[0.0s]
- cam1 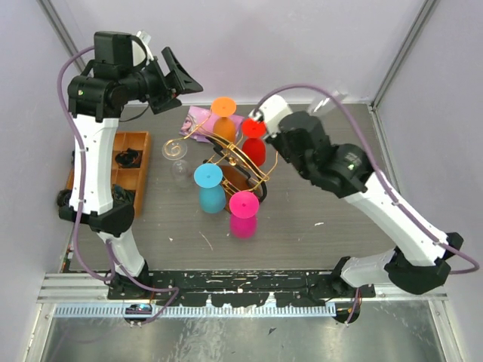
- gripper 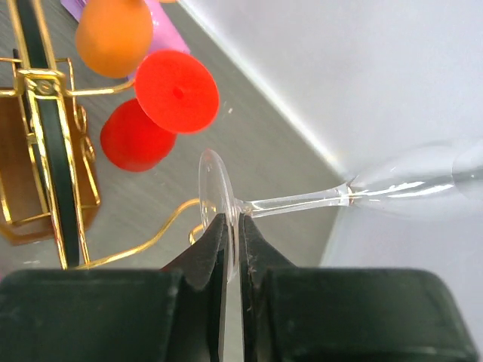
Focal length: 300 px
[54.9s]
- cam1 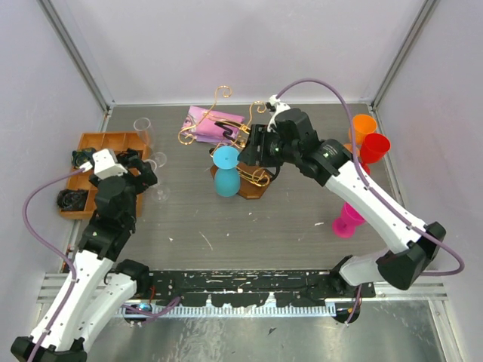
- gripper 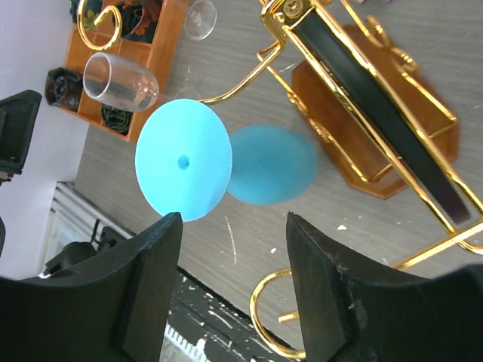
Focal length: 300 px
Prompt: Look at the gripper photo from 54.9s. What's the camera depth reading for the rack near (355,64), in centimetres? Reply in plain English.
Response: The rack near (355,64) sits 12.2 cm from the camera.

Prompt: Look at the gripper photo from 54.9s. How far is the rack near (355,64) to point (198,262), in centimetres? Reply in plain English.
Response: The real-world distance between the rack near (355,64) and point (198,262) is approximately 44.8 cm.

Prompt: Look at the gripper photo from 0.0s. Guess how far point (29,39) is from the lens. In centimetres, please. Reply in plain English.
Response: Measured from the camera, point (29,39) is 18.2 cm away.

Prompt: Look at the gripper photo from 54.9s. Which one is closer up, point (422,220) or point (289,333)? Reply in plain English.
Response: Between point (422,220) and point (289,333), the one more in the foreground is point (422,220).

